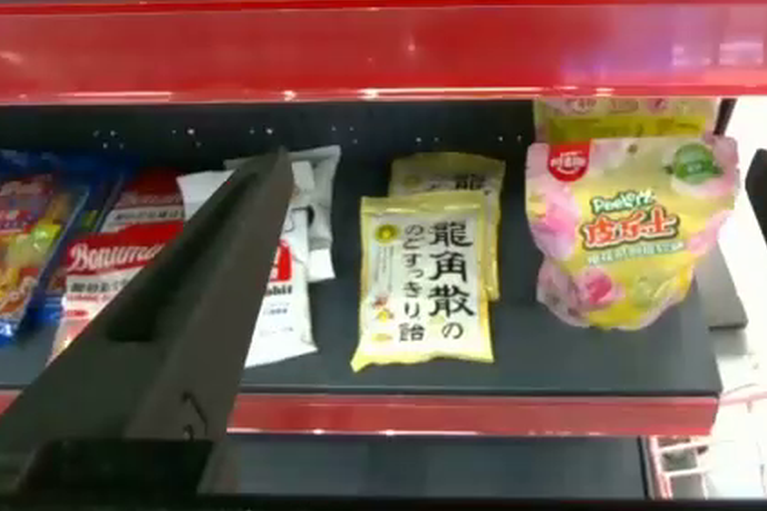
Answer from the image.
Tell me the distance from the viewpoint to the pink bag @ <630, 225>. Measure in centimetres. 48.8 cm
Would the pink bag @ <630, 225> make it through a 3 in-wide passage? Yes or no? No
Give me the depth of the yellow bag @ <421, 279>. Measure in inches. 23.0 in
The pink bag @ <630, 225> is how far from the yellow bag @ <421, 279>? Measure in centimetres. 21.1 cm
